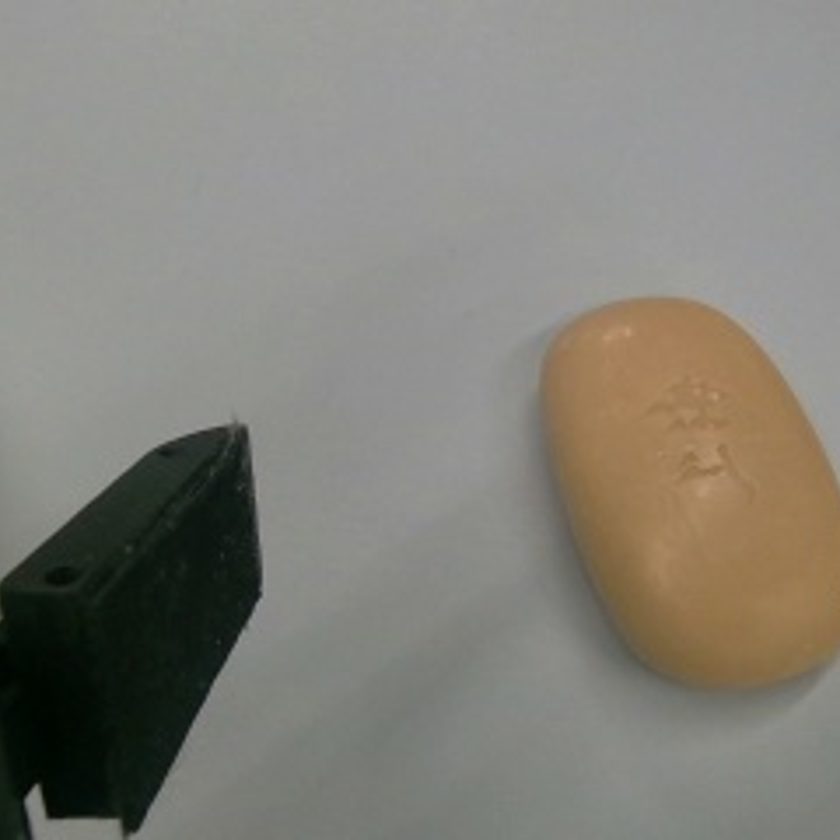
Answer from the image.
est. length of the soap bar: 87 mm
gripper opening for the soap bar: 55 mm
the soap bar z distance from camera: 149 mm
